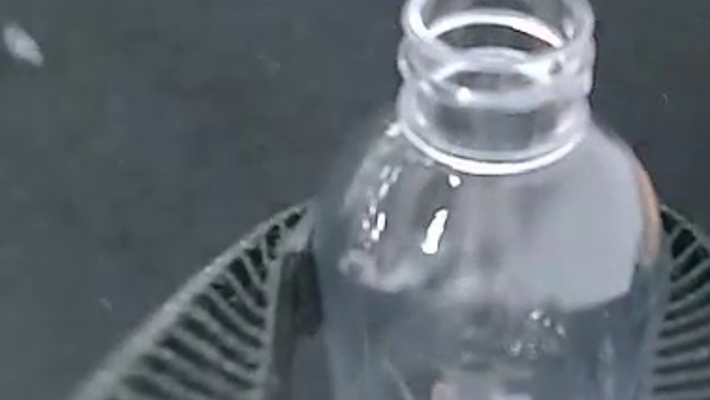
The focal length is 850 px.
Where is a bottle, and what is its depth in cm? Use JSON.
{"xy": [463, 297], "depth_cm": 11.1}
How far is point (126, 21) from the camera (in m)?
0.293
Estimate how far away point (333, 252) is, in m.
0.117
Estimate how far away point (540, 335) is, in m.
0.112
